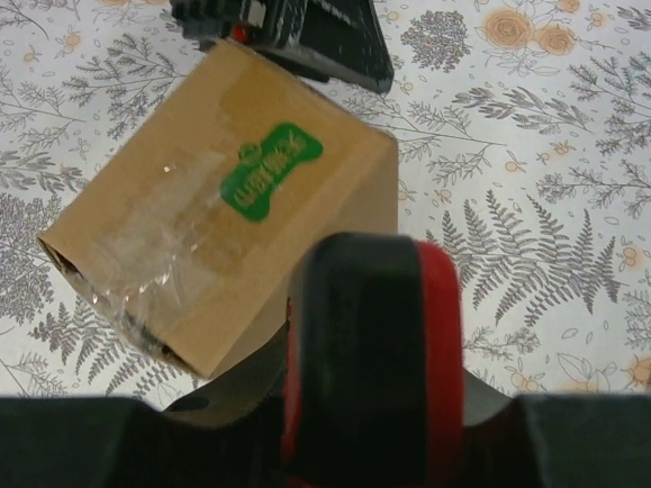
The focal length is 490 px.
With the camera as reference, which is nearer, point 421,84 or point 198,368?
point 198,368

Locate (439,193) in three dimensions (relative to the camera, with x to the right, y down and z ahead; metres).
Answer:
(0.088, -0.038, 0.371)

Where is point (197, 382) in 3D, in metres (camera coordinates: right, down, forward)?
(-0.092, 0.100, 0.352)

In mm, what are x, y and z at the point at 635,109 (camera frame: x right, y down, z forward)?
(246, -106, 371)

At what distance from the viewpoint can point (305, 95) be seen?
0.201 m

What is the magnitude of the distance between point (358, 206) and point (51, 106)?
362mm

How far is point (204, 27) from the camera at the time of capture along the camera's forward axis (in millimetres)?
232

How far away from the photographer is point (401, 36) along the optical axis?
0.416 meters

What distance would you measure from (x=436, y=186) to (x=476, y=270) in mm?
72

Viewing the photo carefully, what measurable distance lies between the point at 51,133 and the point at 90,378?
0.704ft

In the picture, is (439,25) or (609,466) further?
(439,25)

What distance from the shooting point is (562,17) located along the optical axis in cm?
40.3

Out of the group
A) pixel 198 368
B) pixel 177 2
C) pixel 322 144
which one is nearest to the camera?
pixel 198 368

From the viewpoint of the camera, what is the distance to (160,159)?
200 millimetres

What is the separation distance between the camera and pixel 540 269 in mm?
345

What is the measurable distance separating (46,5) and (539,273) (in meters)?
0.502

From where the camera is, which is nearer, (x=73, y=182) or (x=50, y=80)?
(x=73, y=182)

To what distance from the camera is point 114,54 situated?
0.446 meters

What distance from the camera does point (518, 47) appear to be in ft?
1.311

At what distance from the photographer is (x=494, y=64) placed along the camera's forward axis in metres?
0.398

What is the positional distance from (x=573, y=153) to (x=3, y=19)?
20.66 inches

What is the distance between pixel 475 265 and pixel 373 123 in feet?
0.462

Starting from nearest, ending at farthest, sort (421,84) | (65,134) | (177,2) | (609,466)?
(609,466), (177,2), (421,84), (65,134)
